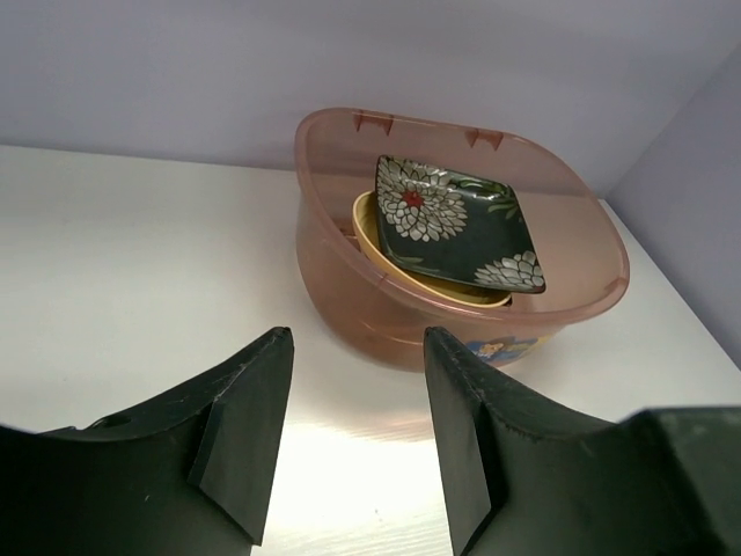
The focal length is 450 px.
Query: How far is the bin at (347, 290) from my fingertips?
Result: 32 cm
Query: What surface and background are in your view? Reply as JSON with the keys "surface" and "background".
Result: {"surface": "plain white flat surface", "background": "plain greyish-lavender walls"}
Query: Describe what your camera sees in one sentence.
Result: A translucent pinkish tub sits on a white surface near a wall, holding a yellow bowl-like item and a dark green square dish with a floral pattern, with two dark gripper fingers in the foreground.
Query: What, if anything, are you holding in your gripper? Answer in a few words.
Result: Nothing; the gripper is open and empty.
